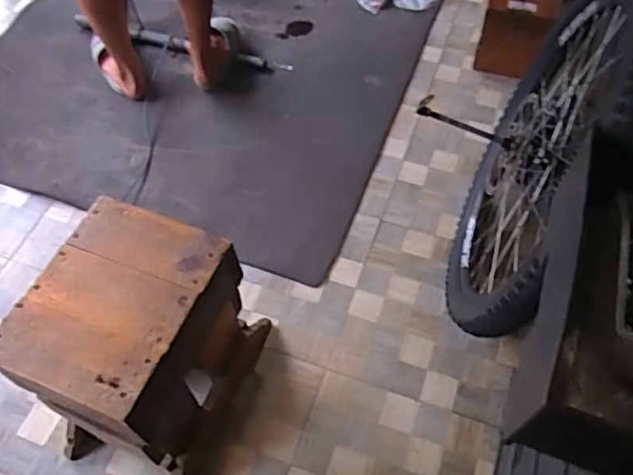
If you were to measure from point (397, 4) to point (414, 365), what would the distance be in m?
1.156

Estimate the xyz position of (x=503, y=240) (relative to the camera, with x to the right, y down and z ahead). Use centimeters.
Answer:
(36.6, 0.5, 113.7)

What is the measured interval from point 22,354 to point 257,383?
506 millimetres

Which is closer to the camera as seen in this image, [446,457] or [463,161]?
[446,457]

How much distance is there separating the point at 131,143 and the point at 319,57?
0.607 m

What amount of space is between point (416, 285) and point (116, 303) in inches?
26.65

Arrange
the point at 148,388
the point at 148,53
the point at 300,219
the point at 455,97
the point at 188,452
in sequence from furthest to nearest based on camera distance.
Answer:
the point at 148,53 → the point at 455,97 → the point at 300,219 → the point at 188,452 → the point at 148,388

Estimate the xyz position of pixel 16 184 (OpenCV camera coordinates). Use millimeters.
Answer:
(-766, -136, 1494)

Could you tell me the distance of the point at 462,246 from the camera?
129.4 cm

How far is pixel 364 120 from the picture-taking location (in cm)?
161.9

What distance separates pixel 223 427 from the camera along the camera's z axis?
45.27 inches

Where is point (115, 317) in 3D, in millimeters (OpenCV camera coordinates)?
(-293, 116, 861)

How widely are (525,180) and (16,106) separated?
138.5 centimetres

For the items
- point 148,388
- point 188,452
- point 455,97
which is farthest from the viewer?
point 455,97

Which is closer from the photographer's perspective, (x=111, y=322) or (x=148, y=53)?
(x=111, y=322)

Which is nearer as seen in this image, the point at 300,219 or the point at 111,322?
the point at 111,322

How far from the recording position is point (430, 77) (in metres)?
1.671

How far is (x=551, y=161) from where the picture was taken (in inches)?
41.49

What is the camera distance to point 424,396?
118.3 centimetres

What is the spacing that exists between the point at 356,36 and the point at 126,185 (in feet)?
2.737

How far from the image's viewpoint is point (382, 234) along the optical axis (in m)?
1.392

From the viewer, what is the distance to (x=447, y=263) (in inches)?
52.38

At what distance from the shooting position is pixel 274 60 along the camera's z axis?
173.6cm
